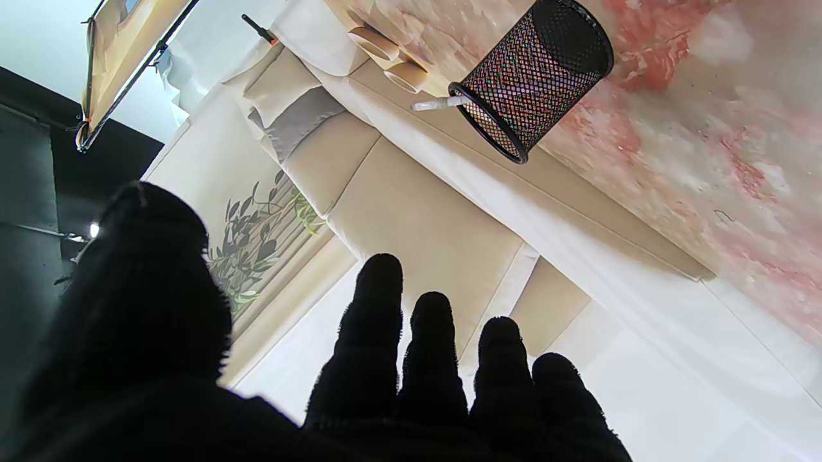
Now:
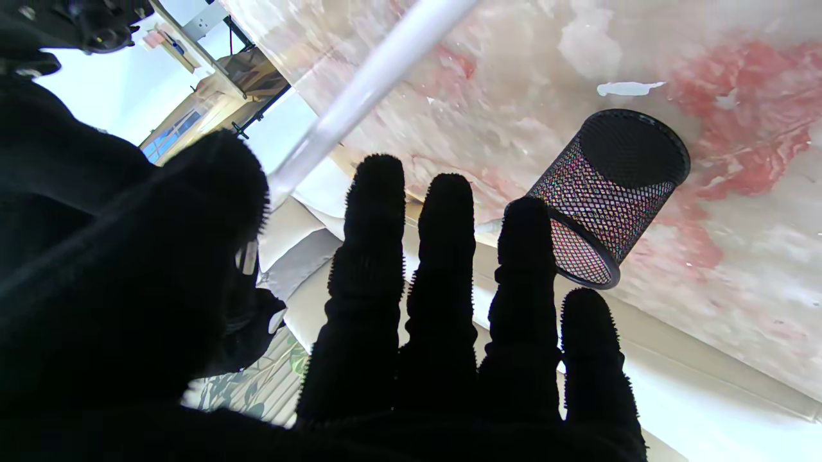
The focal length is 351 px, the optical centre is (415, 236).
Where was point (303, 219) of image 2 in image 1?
[299, 76]
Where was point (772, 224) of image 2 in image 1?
[670, 118]
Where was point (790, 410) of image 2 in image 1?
[681, 273]
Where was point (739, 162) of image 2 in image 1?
[645, 59]
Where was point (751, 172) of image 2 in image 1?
[653, 70]
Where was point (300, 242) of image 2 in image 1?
[297, 100]
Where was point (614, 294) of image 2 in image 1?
[574, 168]
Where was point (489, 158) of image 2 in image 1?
[467, 26]
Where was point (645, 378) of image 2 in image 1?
[577, 240]
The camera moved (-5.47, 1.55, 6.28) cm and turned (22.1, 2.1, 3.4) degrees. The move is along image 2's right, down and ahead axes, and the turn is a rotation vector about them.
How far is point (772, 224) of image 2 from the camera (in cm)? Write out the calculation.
In image 1: (670, 118)
Lens distortion: small
Corrected for the turn = (670, 118) rotated by (-22.1, -2.1, -3.4) degrees = (634, 245)
Disparity in x = 634 - 772 = -138 px
Pixels from centre = 634 - 415 = 219 px
Depth = (focal length × move right - pixels from centre × move ahead) / disparity = (351 × (-5.47) - 219 × 6.28) / (-138) = (-1919.97 - 1375.32) / (-138) = -3295.29 / (-138) = 23.9 cm
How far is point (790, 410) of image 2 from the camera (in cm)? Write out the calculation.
In image 1: (681, 273)
Lens distortion: too large to triangulate
Depth by eye ≈ 35.7 cm
